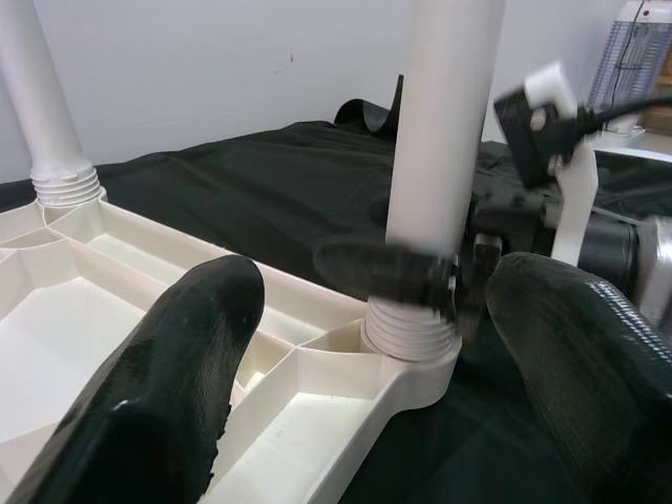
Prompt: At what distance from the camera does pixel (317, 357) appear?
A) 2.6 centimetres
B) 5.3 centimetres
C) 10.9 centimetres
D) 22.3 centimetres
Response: D

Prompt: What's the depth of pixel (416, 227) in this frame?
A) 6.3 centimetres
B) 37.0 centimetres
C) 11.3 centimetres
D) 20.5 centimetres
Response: D

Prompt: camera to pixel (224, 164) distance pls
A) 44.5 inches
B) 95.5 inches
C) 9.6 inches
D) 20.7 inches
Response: D

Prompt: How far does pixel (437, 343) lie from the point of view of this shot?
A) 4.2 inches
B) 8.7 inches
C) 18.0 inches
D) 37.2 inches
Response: B

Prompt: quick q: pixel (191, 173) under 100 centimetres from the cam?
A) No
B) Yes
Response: B

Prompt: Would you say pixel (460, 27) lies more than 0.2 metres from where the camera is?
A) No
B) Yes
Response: A

